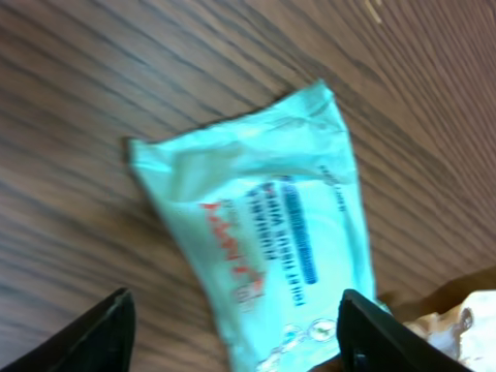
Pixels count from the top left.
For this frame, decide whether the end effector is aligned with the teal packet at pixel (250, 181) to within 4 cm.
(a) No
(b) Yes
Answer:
b
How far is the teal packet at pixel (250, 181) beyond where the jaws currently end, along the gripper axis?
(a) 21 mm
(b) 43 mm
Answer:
b
